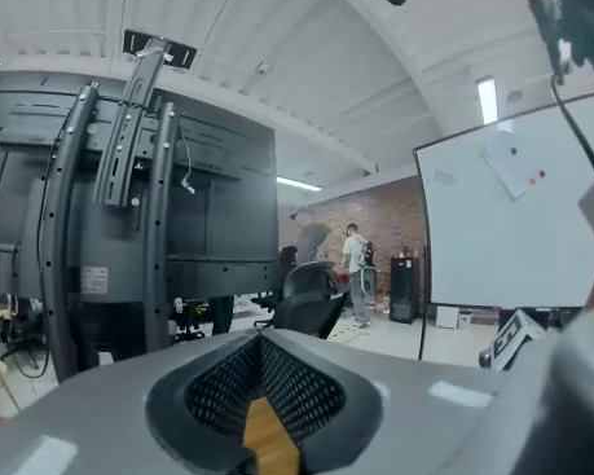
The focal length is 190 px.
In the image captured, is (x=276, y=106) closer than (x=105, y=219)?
No

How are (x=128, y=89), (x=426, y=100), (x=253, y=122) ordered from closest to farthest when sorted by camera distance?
1. (x=128, y=89)
2. (x=253, y=122)
3. (x=426, y=100)

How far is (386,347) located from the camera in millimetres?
1887

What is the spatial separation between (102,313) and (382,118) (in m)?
3.131

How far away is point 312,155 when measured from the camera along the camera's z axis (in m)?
2.996

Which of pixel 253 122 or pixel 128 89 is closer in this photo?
pixel 128 89

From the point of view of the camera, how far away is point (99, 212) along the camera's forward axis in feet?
0.976

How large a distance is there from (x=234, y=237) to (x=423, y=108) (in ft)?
8.969

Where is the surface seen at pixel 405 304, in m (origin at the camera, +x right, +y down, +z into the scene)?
(1.582, 0.951, 2.627)

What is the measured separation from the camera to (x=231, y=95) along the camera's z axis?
1654mm

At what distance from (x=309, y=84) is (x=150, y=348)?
2.328 metres

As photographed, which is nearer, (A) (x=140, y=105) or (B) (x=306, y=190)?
(A) (x=140, y=105)

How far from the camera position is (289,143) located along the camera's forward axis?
8.614 feet

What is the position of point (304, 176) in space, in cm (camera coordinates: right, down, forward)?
(16.2, -114.6, 361.8)

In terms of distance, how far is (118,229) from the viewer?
32.3 centimetres

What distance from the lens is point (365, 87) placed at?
5.742ft

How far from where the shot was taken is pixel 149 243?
30.9 cm

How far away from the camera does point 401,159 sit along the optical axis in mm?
3217

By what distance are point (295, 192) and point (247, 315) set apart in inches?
99.19

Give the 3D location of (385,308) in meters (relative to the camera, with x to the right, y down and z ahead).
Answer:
(1.490, 1.172, 3.102)

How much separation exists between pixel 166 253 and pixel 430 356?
2.208 metres

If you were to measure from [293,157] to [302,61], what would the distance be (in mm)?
1625

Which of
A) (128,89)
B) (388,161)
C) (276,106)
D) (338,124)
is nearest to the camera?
(128,89)
